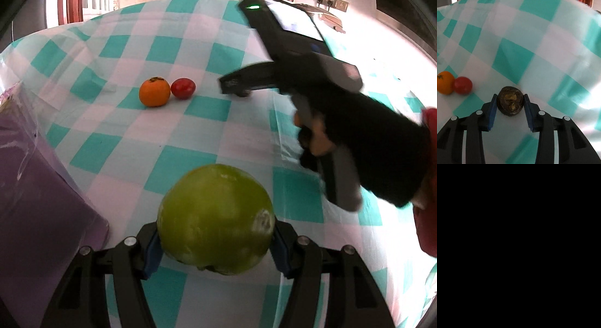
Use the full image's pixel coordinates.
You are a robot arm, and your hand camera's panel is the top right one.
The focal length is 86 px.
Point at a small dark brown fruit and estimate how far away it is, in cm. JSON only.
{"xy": [510, 101], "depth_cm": 9.9}
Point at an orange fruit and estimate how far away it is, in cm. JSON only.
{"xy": [443, 82], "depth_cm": 11.1}
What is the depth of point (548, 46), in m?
0.106
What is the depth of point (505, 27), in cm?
12.1
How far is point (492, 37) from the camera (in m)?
0.134
